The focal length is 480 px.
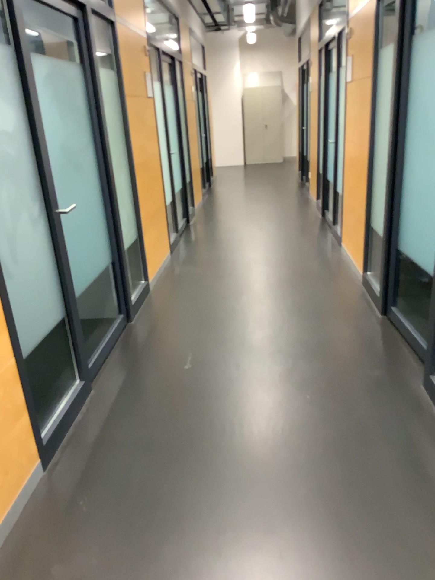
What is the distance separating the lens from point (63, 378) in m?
2.86

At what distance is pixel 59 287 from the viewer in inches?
94.0

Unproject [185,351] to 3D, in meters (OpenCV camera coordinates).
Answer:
(-0.20, 0.43, 3.05)

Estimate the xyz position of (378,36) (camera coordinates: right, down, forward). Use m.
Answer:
(1.12, -1.72, 3.30)

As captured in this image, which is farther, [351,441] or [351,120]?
[351,120]

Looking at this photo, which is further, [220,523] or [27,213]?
[27,213]

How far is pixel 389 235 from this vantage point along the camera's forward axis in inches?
124

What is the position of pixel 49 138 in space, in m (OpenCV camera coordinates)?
(-0.87, -0.76, 2.48)

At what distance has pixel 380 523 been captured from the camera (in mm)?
1709

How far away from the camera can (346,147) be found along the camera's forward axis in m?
4.16

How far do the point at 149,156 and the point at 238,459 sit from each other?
2.85 meters

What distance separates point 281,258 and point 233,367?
6.89ft

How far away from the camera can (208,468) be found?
203cm

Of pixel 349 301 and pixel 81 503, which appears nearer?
pixel 81 503

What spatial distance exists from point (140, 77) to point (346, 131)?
1793 millimetres

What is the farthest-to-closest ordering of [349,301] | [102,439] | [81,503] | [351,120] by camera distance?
1. [351,120]
2. [349,301]
3. [102,439]
4. [81,503]

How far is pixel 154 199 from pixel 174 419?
2.46 metres

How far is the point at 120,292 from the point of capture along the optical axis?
135 inches

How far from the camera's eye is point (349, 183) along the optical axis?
4.15 m

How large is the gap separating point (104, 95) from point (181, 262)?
182cm

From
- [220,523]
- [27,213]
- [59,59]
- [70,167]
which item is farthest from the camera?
[59,59]

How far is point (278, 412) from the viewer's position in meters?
2.38

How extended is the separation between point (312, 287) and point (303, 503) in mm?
2302
